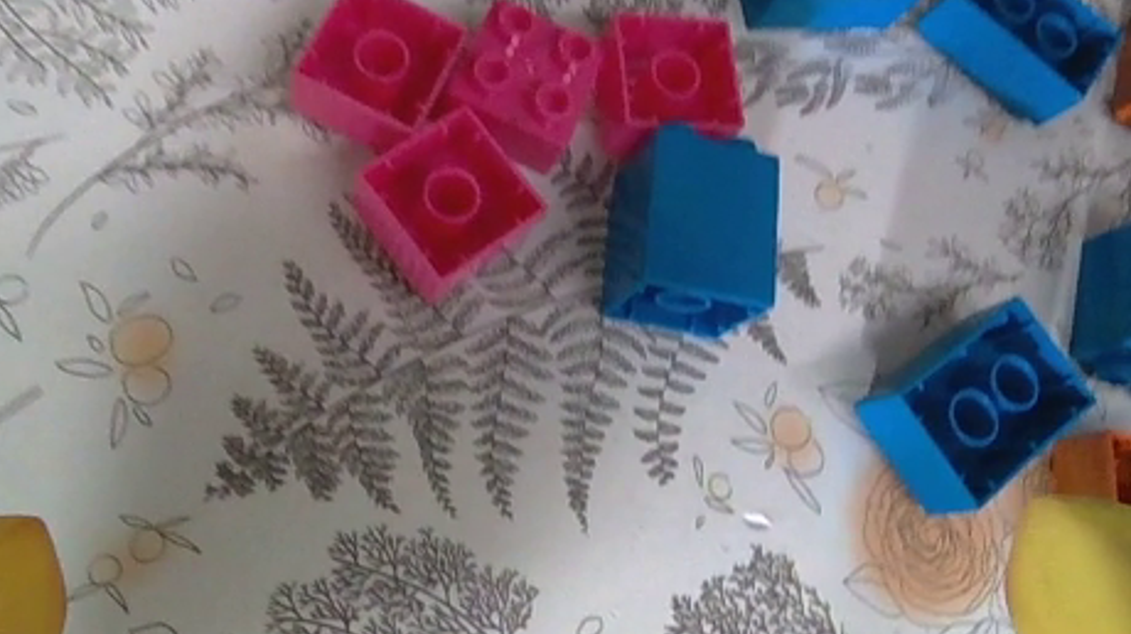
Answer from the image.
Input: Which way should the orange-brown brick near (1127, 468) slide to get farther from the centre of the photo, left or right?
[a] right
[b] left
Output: [a] right
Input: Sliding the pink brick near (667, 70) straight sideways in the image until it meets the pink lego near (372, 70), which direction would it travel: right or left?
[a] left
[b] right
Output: [a] left
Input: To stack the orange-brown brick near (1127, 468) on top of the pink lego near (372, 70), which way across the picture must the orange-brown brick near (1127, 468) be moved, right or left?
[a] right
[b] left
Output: [b] left
